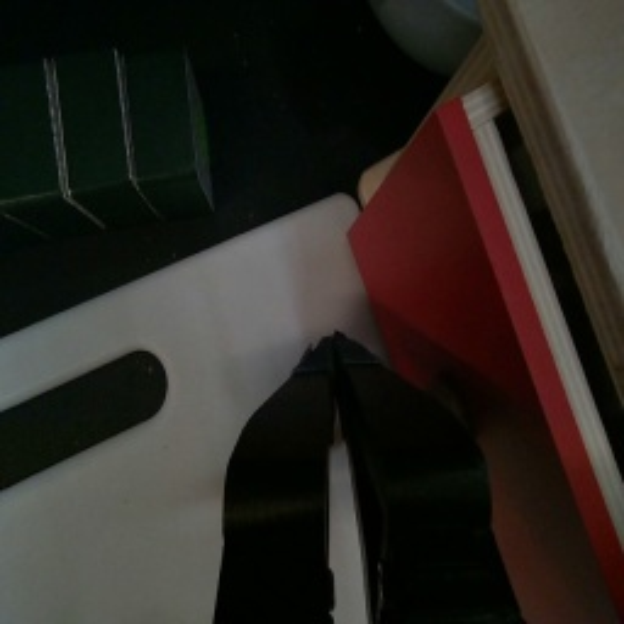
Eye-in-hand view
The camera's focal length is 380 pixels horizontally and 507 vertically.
Input: I'm wondering how far point [347, 193] is from the sushi roll at [98, 135]. Answer in mm.
Output: Around 97 mm.
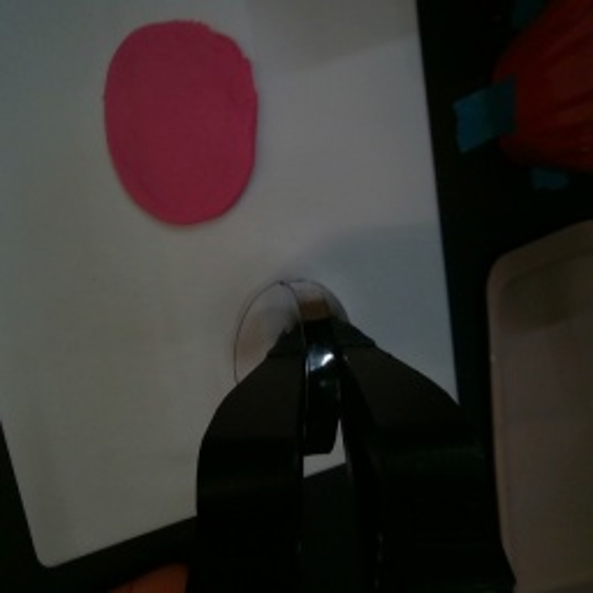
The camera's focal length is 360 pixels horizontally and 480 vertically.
Input: I'm wondering how far point [98, 575] is from point [350, 369]. Answer in mm.
Output: Around 191 mm.
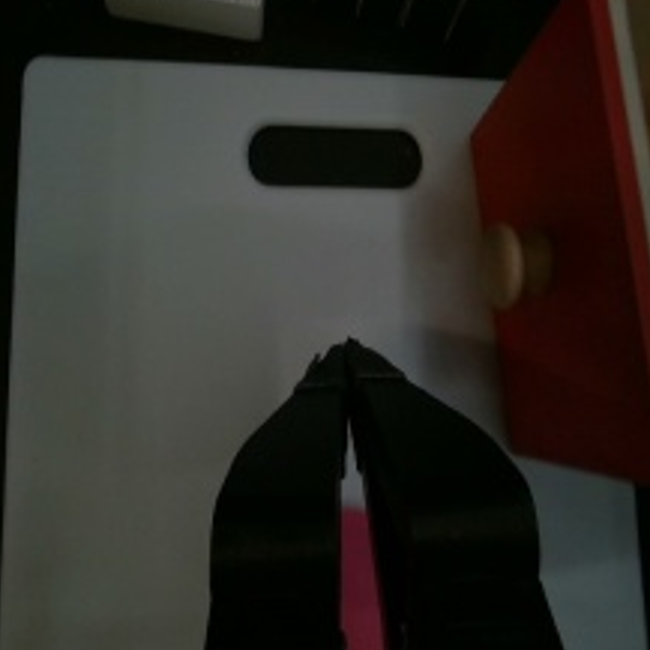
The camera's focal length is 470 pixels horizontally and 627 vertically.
Input: I'm wondering how far point [519, 142] is from point [462, 510]. Answer in mm.
Output: Around 147 mm.
